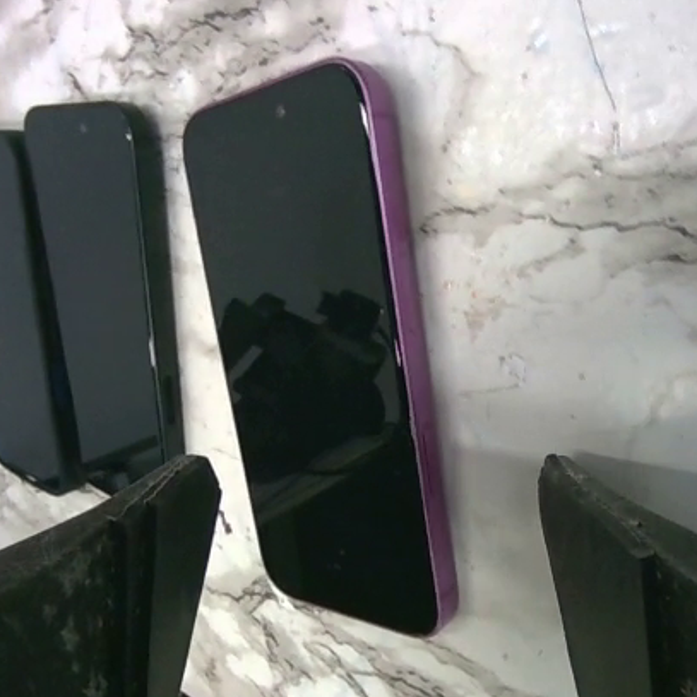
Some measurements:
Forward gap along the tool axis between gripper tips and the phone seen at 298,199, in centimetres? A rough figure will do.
Roughly 6 centimetres.
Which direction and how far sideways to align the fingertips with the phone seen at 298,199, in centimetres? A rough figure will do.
Left 2 centimetres.
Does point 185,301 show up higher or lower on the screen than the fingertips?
Higher.
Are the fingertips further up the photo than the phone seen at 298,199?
No.
